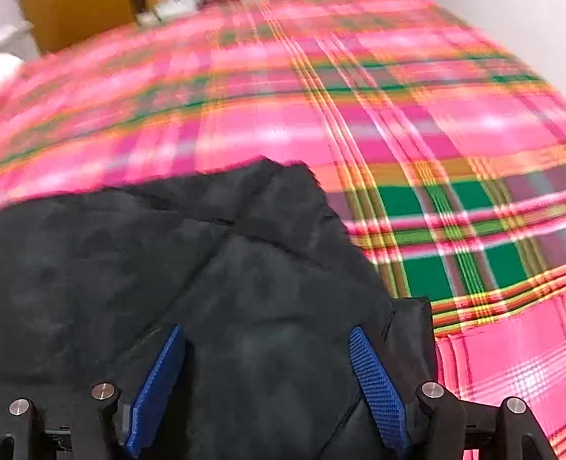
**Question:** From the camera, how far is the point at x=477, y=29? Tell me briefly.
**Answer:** The camera is separated from the point at x=477, y=29 by 0.468 metres.

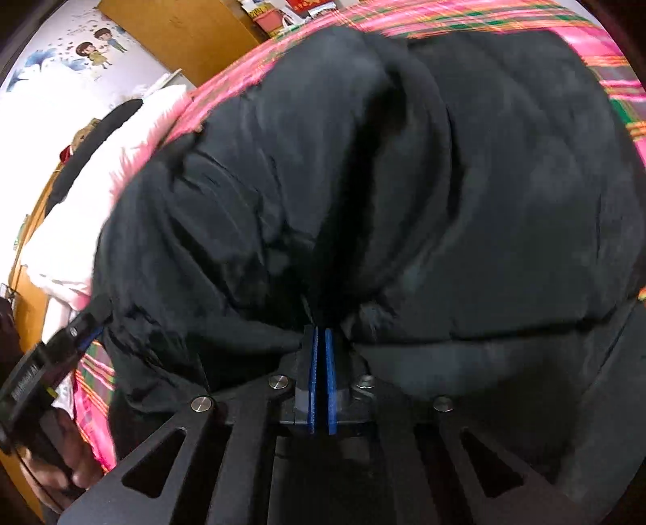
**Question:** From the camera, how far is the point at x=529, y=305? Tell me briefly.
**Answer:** The camera is separated from the point at x=529, y=305 by 0.091 metres.

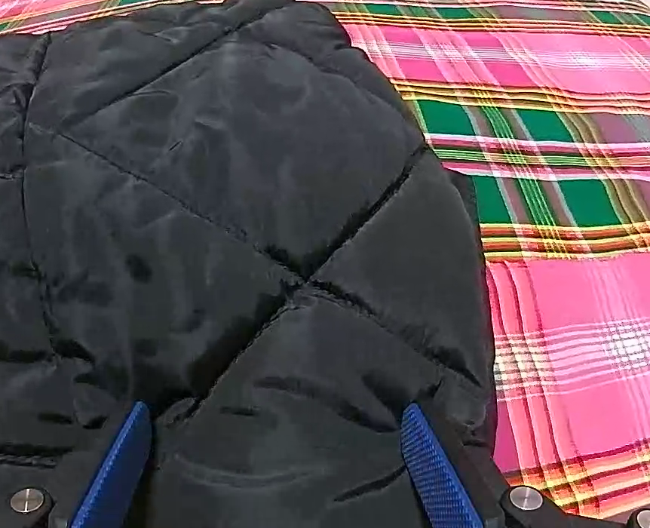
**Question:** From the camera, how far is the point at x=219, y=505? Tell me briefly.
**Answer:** The camera is separated from the point at x=219, y=505 by 0.092 metres.

